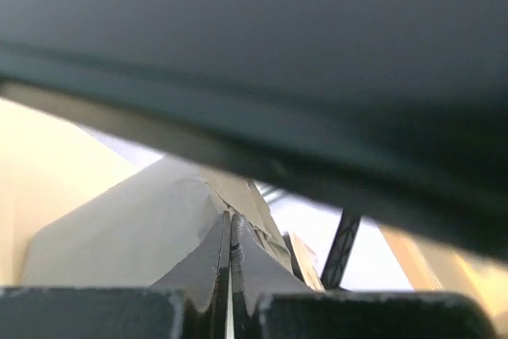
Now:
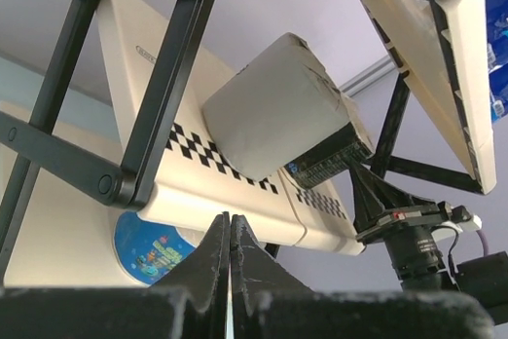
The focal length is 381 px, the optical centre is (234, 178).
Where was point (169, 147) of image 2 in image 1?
out of view
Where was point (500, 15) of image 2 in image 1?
out of view
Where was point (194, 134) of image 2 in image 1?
hidden
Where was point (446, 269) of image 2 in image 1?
out of view
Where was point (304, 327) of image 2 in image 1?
on the gripper
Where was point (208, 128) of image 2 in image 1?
hidden
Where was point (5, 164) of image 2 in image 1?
out of view
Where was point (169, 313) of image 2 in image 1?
on the gripper
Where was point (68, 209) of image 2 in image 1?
out of view
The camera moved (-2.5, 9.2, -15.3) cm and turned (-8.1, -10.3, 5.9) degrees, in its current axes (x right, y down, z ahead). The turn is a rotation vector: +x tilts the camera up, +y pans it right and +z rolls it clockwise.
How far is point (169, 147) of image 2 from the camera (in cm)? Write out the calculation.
Same point in image 1: out of view, so can't triangulate
Depth by eye ≈ 29.6 cm
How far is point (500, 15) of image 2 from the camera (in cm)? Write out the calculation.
Same point in image 1: out of view, so can't triangulate
Depth by eye ≈ 29.3 cm
